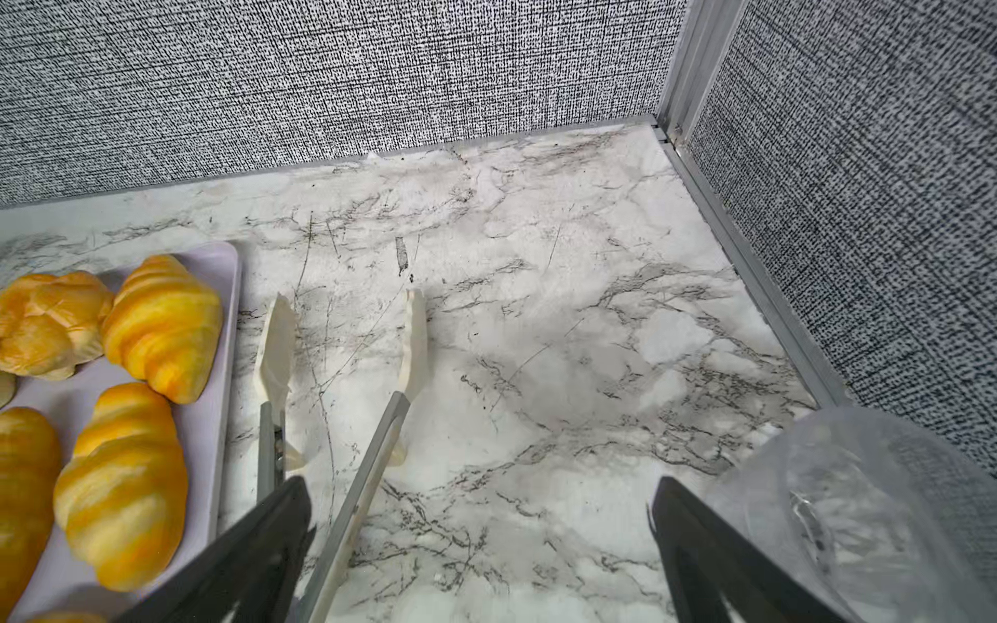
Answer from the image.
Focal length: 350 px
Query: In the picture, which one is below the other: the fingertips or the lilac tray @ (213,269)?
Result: The fingertips
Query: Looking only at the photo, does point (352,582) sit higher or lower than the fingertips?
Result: Lower
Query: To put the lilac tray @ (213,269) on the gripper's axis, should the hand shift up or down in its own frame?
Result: Down
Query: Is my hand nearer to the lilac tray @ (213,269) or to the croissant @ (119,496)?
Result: The croissant
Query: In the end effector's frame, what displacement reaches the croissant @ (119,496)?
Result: 0.212 m left; 0.102 m down; 0.075 m forward
